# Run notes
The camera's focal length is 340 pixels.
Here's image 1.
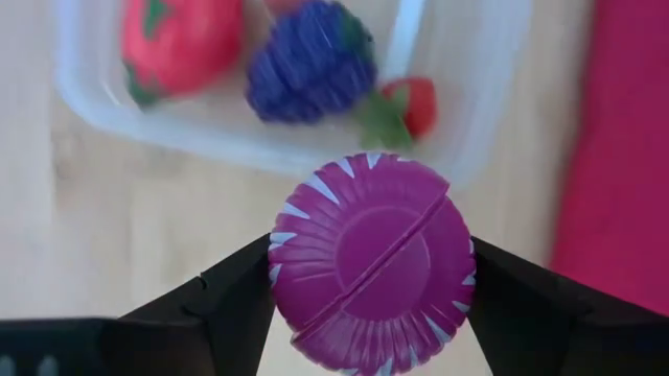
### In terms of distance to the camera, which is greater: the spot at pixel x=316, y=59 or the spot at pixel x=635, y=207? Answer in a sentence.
The farther one is the spot at pixel x=635, y=207.

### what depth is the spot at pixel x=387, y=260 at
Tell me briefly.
About 78mm from the camera.

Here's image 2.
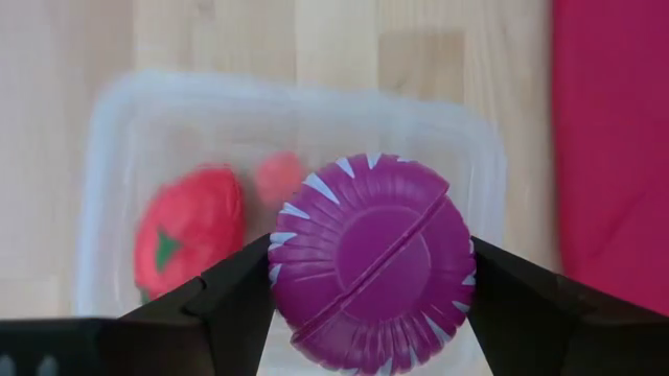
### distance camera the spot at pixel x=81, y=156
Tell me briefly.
Around 194mm.

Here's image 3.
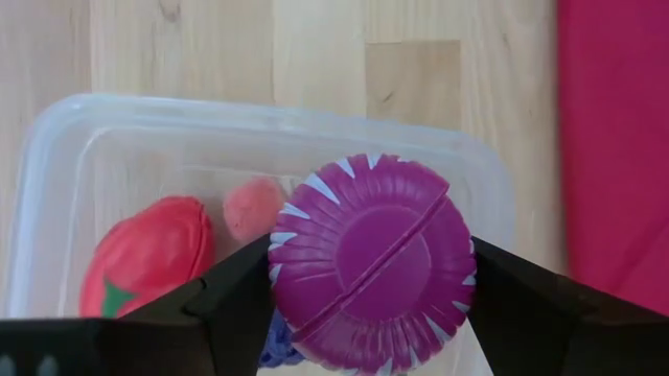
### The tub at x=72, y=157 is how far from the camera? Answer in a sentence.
It's 128mm away.

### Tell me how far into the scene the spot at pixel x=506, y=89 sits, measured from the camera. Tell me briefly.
Approximately 171mm.

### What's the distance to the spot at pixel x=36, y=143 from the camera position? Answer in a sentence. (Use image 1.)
It's roughly 193mm from the lens.

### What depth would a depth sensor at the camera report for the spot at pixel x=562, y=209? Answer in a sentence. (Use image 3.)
That's 170mm.

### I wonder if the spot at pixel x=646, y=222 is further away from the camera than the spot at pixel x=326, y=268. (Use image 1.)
yes

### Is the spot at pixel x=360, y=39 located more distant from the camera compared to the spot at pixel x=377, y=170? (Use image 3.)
yes

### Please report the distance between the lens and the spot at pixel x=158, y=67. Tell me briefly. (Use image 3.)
Roughly 171mm from the viewpoint.

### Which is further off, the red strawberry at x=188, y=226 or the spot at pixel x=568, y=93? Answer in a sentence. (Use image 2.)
That would be the spot at pixel x=568, y=93.

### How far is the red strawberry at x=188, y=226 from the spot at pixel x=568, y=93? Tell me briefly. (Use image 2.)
Looks like 208mm.

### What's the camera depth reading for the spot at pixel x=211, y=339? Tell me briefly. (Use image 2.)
61mm, roughly.

